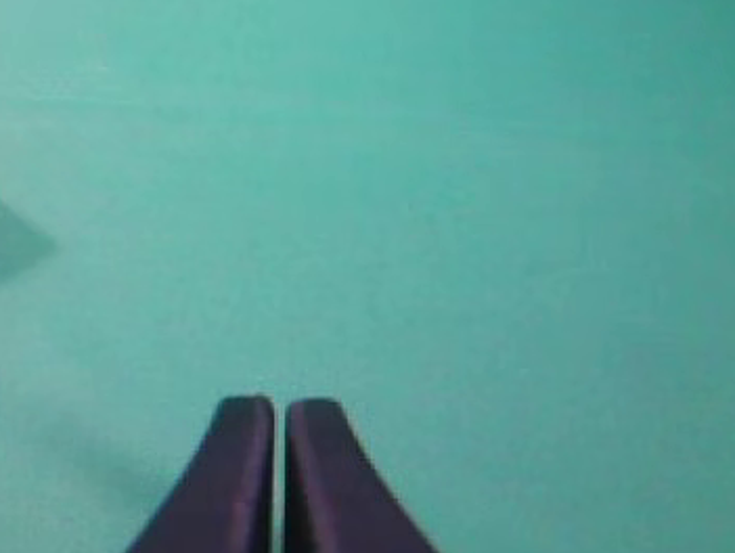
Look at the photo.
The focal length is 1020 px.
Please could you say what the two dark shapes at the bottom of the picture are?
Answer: Gripper fingers
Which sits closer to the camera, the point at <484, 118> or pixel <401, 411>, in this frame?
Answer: Pixel <401, 411>.
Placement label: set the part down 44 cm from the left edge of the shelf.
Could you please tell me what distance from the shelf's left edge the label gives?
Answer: 44 cm
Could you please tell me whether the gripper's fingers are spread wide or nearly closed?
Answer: Nearly closed
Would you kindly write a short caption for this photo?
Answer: Robot gripper facing a plain teal surface
